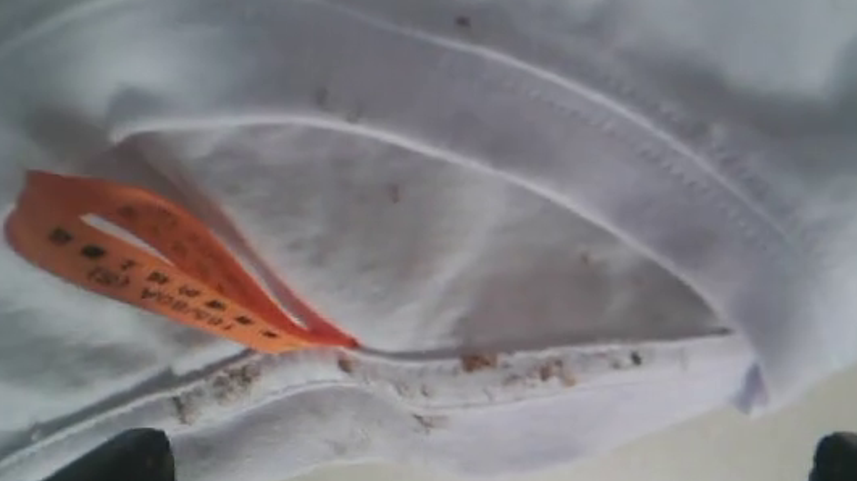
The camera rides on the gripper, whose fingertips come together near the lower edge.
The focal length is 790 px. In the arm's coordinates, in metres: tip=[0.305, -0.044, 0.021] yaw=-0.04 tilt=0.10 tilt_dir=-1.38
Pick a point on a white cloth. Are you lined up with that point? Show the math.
White cloth: at (660, 160)
Where the gripper would land: (486, 437)
Offset right in the picture ~ 0.026 m
Offset up in the picture ~ 0.042 m
Picture right, in the arm's axes = (cos(yaw), sin(yaw)) = (cos(-0.04), sin(-0.04)) = (0.999, -0.040)
Picture up, in the arm's axes = (-sin(yaw), cos(yaw)) = (0.040, 0.999)
Move = offset right * picture right + offset up * picture up = 0.026 * (0.999, -0.040) + 0.042 * (0.040, 0.999) = (0.028, 0.041) m
Target = tip + move = (0.305, -0.044) + (0.028, 0.041) = (0.333, -0.003) m
Distance to move = sqrt(0.028**2 + 0.041**2) = 0.050 m
Lined up (within 0.02 m)? 0.050 >= 0.02, so no
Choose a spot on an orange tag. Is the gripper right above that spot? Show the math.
Orange tag: at (197, 286)
Where the gripper would land: (486, 437)
Offset right in the picture ~ -0.044 m
Offset up in the picture ~ 0.025 m
Picture right, in the arm's axes = (cos(yaw), sin(yaw)) = (cos(-0.04), sin(-0.04)) = (0.999, -0.040)
Picture up, in the arm's axes = (-sin(yaw), cos(yaw)) = (0.040, 0.999)
Move = offset right * picture right + offset up * picture up = -0.044 * (0.999, -0.040) + 0.025 * (0.040, 0.999) = (-0.043, 0.027) m
Target = tip + move = (0.305, -0.044) + (-0.043, 0.027) = (0.262, -0.017) m
Distance to move = sqrt((-0.043)**2 + 0.027**2) = 0.051 m
Lined up (within 0.02 m)? 0.051 >= 0.02, so no
